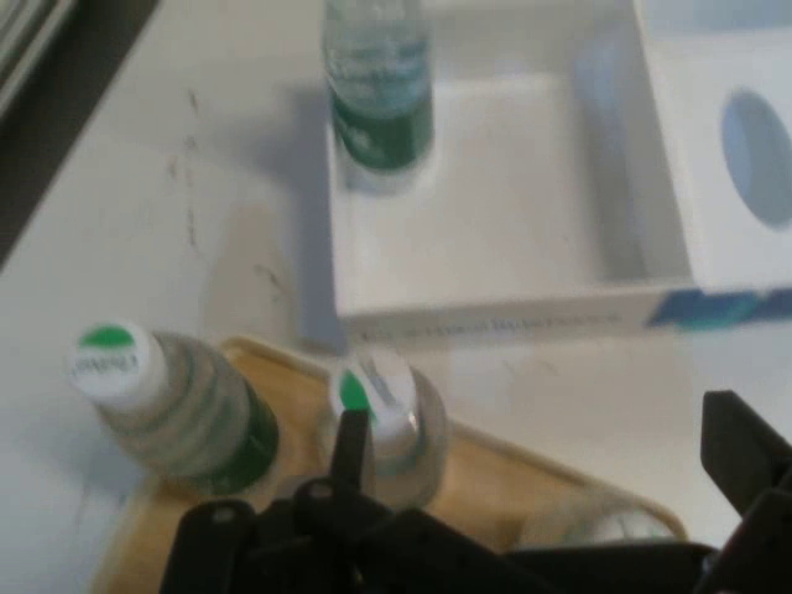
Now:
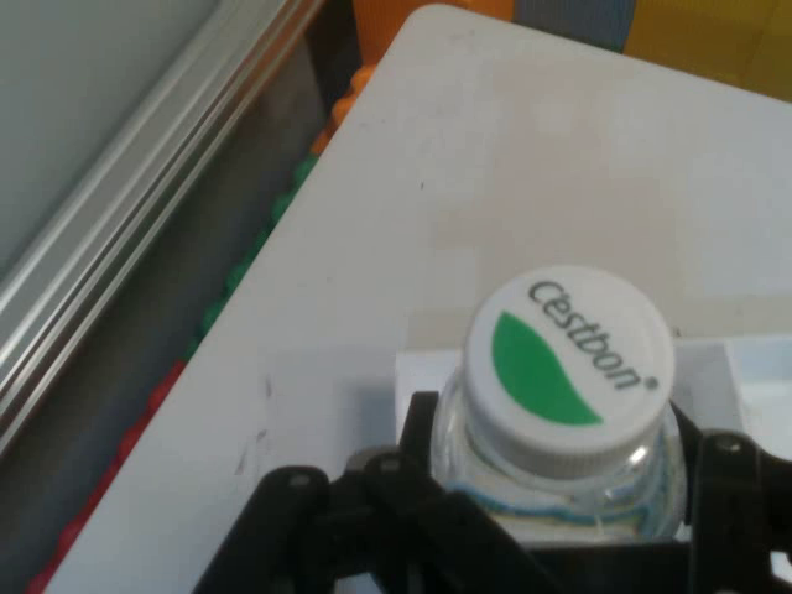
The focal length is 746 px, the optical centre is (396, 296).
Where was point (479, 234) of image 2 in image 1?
out of view
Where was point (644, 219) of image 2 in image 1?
out of view
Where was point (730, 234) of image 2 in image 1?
out of view
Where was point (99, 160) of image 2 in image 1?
out of view
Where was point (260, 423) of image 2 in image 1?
[188, 137]
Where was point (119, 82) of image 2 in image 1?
out of view
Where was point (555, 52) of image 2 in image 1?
out of view
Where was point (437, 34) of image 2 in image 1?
out of view
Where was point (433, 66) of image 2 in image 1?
out of view
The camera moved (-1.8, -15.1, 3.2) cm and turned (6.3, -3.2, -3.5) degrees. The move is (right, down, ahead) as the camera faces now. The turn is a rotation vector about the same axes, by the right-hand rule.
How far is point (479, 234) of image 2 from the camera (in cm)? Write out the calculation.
Match in image 1: out of view, so can't triangulate
Depth by eye ≈ 58.1 cm
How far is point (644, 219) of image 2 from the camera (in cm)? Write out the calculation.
Match in image 1: out of view, so can't triangulate
Depth by eye ≈ 57.7 cm
